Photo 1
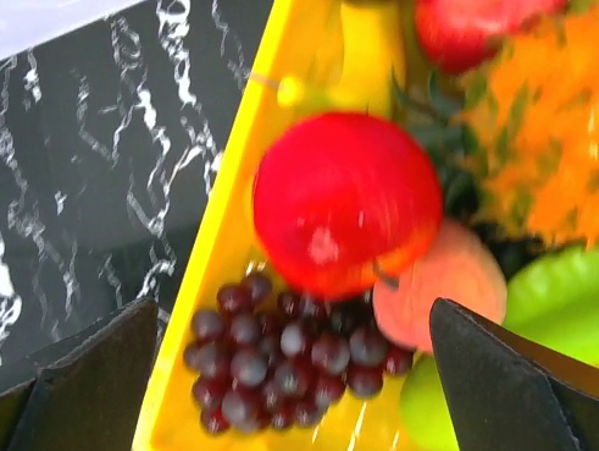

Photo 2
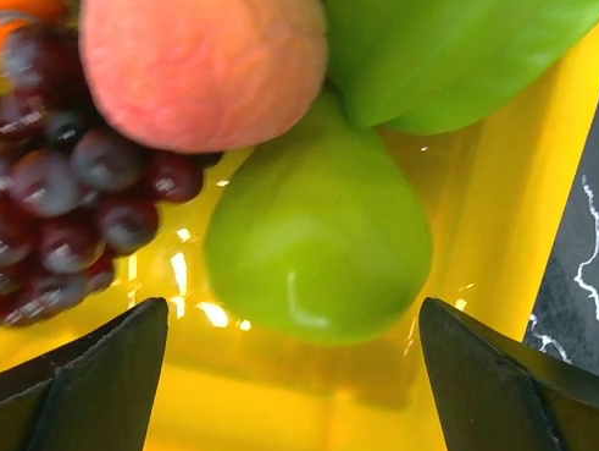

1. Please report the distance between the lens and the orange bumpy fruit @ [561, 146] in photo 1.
approx. 17.4 cm
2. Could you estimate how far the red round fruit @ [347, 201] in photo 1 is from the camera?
approx. 17.6 cm
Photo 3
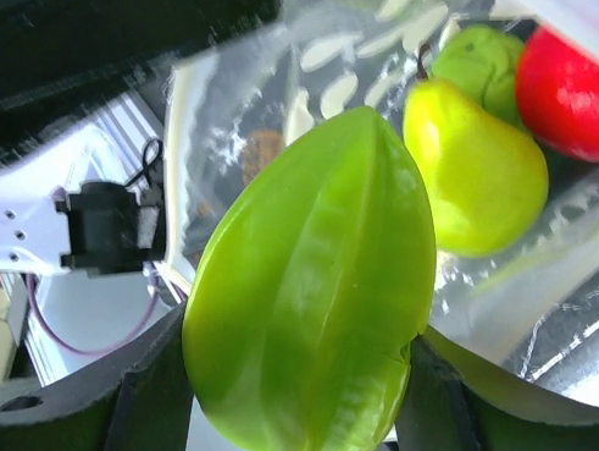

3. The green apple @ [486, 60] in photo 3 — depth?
approx. 25.7 cm
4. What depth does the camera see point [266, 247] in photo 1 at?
approx. 19.5 cm
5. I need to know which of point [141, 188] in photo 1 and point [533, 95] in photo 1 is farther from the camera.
point [141, 188] in photo 1
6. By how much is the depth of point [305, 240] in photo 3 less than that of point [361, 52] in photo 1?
17.1 cm
